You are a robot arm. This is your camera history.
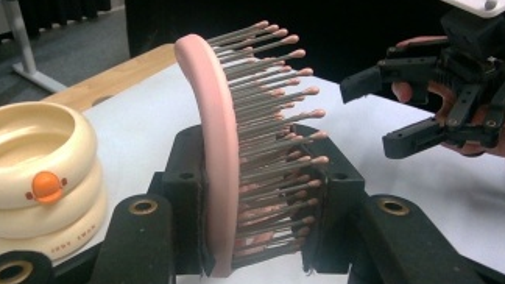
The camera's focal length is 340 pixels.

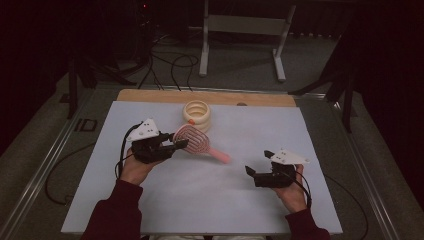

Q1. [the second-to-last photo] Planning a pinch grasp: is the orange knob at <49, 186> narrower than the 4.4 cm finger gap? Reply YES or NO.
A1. YES

